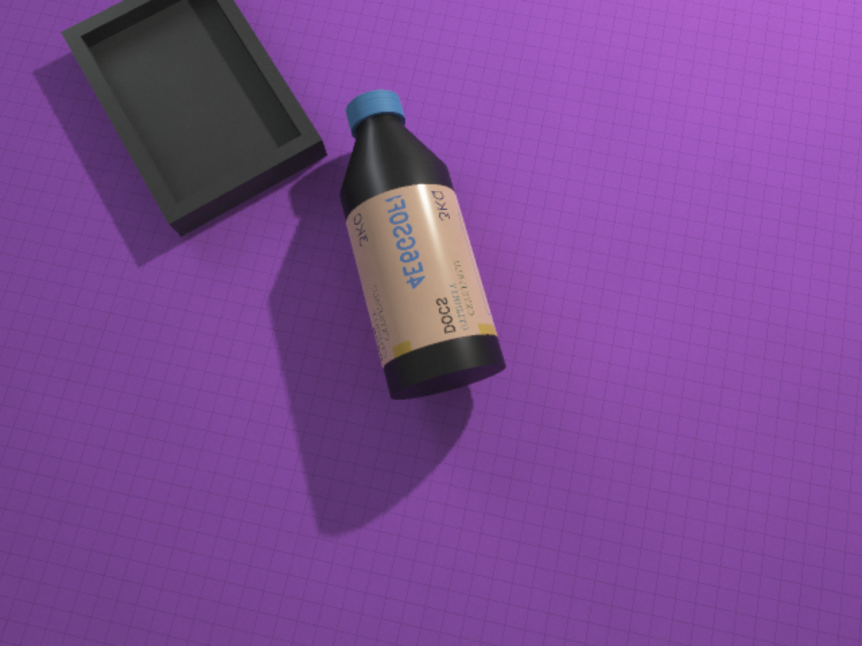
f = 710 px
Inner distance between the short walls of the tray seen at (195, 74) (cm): 12.1 centimeters
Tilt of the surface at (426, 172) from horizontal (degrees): 32 degrees
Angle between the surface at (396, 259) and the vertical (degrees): 71 degrees
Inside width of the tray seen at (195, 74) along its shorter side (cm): 7.8 centimeters
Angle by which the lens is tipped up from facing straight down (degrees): 13 degrees
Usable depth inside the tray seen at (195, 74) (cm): 1.1 centimeters
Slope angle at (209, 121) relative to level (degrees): 0 degrees
